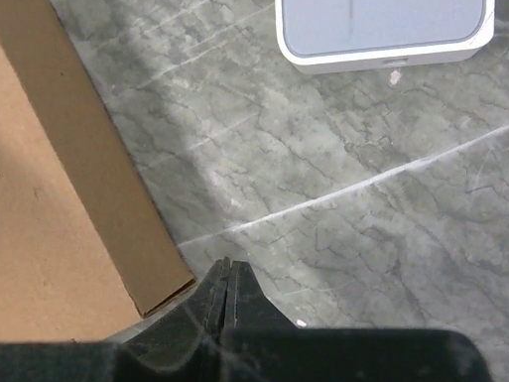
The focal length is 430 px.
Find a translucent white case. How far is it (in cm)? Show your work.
Location: (381, 20)
Endpoints: (276, 27), (493, 27)
Apparent span = 493 − 276 = 217 px
Physical span ≈ 7.0 cm
Distance from the camera = focal length × physical span / apparent span = 430 × 7.0 / 217 = 13.9 cm
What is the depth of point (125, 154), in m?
0.20
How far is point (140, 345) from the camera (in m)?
0.07
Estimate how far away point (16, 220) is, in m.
0.16
